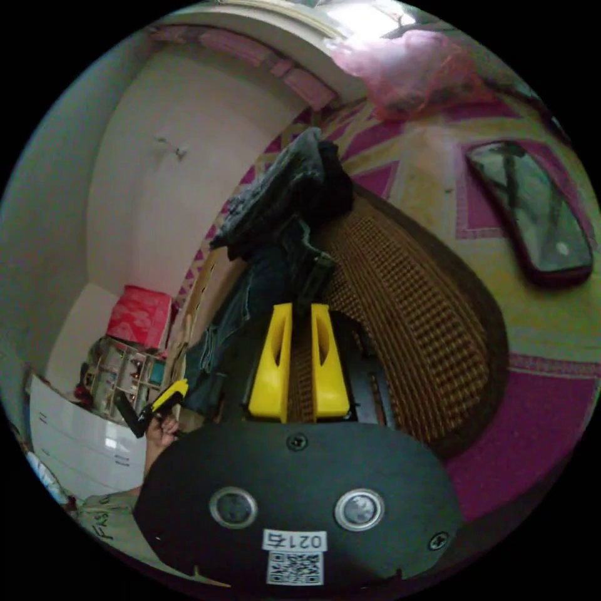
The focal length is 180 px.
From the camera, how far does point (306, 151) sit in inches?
9.84

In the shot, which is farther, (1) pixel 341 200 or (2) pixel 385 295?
(1) pixel 341 200

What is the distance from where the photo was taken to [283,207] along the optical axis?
277 millimetres

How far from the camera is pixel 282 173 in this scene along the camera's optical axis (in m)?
0.266

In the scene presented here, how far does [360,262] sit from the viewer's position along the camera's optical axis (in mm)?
207

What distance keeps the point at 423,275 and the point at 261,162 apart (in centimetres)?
184.1

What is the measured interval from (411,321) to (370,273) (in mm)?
74

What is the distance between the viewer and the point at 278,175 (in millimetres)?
269

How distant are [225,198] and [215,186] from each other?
0.531 feet

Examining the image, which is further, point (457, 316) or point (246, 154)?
point (246, 154)

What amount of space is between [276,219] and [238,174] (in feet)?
5.559

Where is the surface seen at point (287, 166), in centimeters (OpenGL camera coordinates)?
(-2.8, 24.4, -26.0)

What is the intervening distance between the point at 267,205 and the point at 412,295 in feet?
0.934

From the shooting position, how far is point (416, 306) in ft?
0.465

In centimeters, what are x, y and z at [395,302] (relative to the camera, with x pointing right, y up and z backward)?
(8.9, 0.2, -15.7)

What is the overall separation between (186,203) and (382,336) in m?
2.257

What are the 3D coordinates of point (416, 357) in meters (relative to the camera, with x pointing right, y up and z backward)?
(0.093, -0.043, -0.126)

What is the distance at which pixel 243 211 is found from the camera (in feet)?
1.135

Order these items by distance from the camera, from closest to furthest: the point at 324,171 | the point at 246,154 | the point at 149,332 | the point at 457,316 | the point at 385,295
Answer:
1. the point at 457,316
2. the point at 385,295
3. the point at 324,171
4. the point at 246,154
5. the point at 149,332

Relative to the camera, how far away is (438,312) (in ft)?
0.409

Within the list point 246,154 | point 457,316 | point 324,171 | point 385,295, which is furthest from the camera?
point 246,154

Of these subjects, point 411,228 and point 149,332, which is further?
point 149,332

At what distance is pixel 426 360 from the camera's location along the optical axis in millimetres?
119
